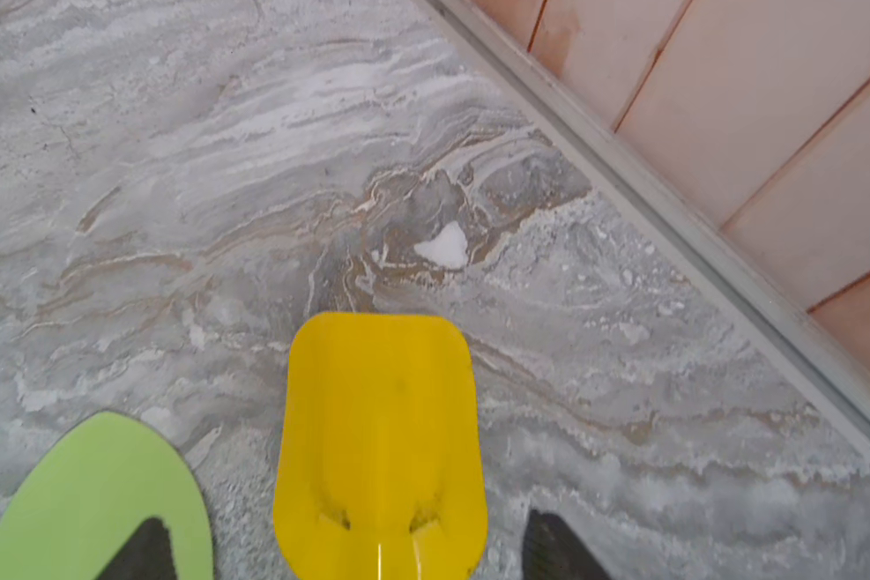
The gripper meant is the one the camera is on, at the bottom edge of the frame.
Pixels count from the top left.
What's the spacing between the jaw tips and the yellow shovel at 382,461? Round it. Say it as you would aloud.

nine centimetres

